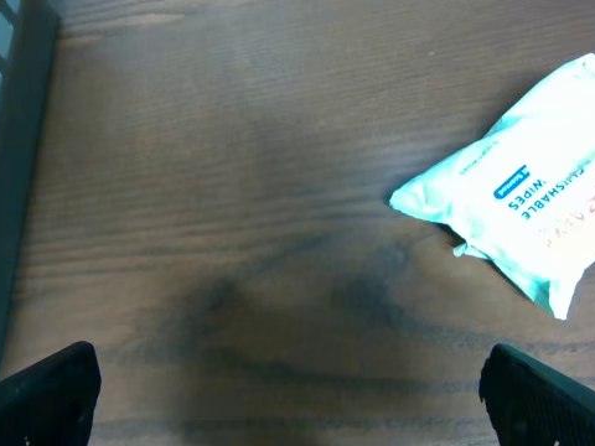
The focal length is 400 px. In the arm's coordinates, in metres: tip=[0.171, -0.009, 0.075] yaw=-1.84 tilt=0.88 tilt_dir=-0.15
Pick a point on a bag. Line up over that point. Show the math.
Bag: at (541, 191)
Spot straight below the gripper: (311, 383)
Offset right in the image ≈ 0.095 m
Offset up in the image ≈ 0.069 m
Image right, in the arm's axes = (cos(yaw), sin(yaw)) = (cos(-1.84), sin(-1.84)) = (-0.266, -0.964)
Image up, in the arm's axes = (-sin(yaw), cos(yaw)) = (0.964, -0.266)
Move = offset right * image right + offset up * image up = 0.095 * (-0.266, -0.964) + 0.069 * (0.964, -0.266) = (0.041, -0.110) m
Goal = tip + move = (0.171, -0.009) + (0.041, -0.110) = (0.212, -0.119) m
Length of the move = sqrt(0.041^2 + (-0.110)^2) = 0.117 m
Lined up before the move (within 0.02 m)? 0.117 >= 0.02, so no
